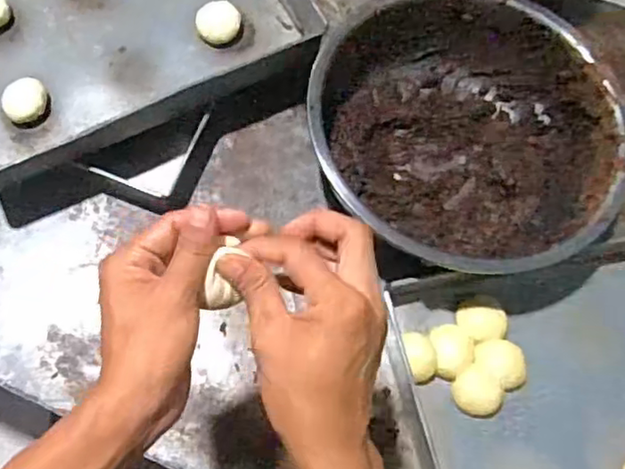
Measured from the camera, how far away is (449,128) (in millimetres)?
847

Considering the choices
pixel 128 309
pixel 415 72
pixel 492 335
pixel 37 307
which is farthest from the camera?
pixel 415 72

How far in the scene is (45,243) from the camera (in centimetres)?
70.3

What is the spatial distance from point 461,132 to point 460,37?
12.1 cm

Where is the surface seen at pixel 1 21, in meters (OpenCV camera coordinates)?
(-0.388, -0.266, 0.708)

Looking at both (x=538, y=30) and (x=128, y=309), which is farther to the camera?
(x=538, y=30)

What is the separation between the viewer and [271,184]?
2.624 ft

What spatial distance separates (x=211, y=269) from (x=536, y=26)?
1.914ft

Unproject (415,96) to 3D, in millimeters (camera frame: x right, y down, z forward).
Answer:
(128, -181, 838)

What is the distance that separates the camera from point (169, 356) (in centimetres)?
35.1

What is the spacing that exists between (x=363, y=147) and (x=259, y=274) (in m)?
0.438

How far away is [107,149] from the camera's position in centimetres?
68.0

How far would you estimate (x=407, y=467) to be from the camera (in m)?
0.720

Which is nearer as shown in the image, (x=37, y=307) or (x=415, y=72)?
(x=37, y=307)

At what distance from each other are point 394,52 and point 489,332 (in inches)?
13.92

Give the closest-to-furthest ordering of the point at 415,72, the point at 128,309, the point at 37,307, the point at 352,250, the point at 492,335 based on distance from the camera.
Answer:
the point at 128,309
the point at 352,250
the point at 37,307
the point at 492,335
the point at 415,72

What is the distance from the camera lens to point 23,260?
2.273ft

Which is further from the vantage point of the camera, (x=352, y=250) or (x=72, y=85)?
(x=72, y=85)

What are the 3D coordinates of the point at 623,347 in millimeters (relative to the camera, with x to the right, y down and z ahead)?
(358, 131, 830)

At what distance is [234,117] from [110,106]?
0.522 ft

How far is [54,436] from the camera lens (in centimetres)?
32.3

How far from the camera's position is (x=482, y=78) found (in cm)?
85.7

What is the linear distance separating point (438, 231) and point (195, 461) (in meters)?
0.389
